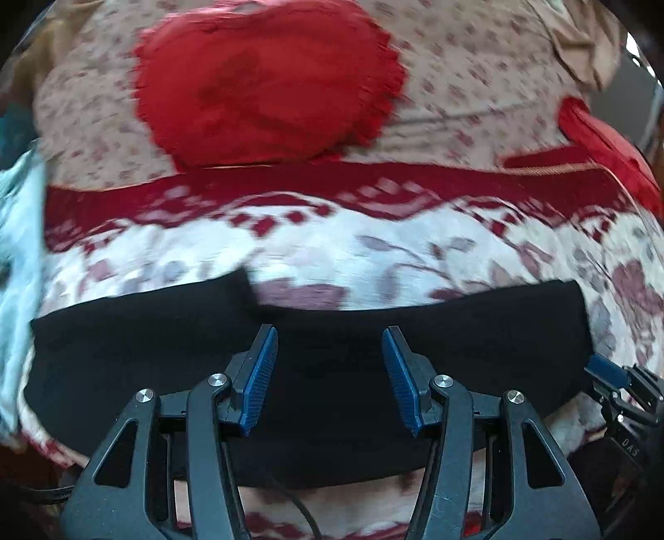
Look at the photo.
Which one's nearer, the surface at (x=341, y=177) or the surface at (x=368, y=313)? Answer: the surface at (x=368, y=313)
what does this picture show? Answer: a robot gripper with blue-padded fingers in front of a black cloth laid out on a floral blanket, with a red cushion behind it.
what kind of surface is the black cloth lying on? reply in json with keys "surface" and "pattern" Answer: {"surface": "blanket or bedspread", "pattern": "floral"}
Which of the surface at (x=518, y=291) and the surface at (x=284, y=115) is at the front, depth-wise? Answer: the surface at (x=518, y=291)
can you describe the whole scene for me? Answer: a black piece of fabric is spread out on a white and dark red floral blanket, with a red ruffled cushion behind it. two dark gripper fingers with blue pads reach in from the bottom, and part of another similar gripper shows at the right edge. there's also some light blue fabric on the left.
